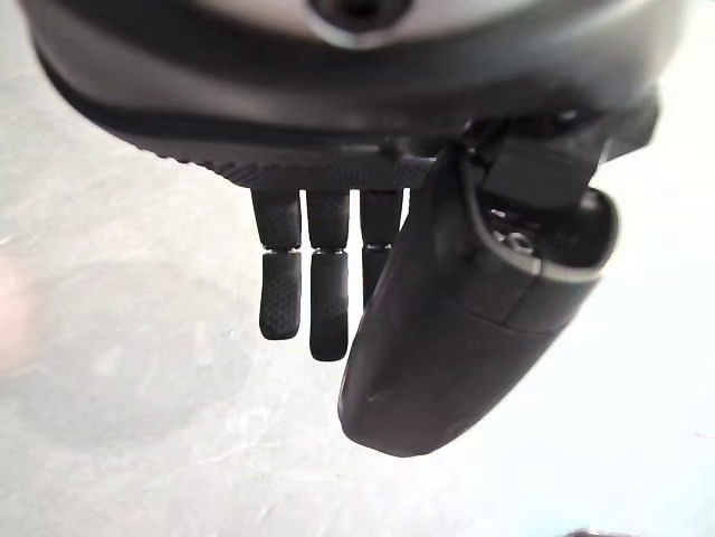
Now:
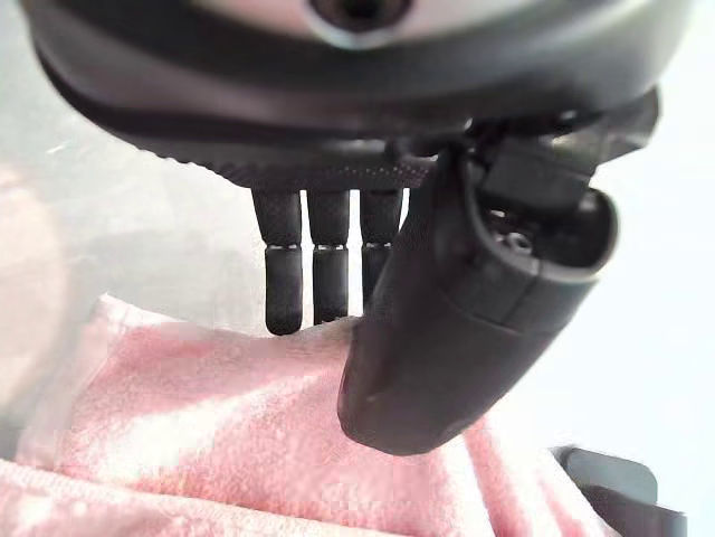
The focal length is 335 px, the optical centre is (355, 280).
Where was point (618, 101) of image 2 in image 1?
on the gripper
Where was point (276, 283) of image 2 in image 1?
on the gripper
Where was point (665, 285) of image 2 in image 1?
out of view
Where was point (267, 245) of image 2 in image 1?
on the gripper
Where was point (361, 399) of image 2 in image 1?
on the gripper
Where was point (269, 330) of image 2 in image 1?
on the gripper
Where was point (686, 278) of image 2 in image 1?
out of view
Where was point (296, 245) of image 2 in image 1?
on the gripper
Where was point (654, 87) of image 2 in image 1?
on the gripper
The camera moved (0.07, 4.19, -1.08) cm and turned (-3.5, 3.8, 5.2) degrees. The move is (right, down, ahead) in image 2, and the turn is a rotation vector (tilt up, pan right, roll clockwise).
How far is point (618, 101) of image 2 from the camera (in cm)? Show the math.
Same point in image 1: it moves with the camera, so can't triangulate
Estimated depth ≈ 5.9 cm
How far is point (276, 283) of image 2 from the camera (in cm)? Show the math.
Same point in image 1: it moves with the camera, so can't triangulate
Estimated depth ≈ 5.7 cm
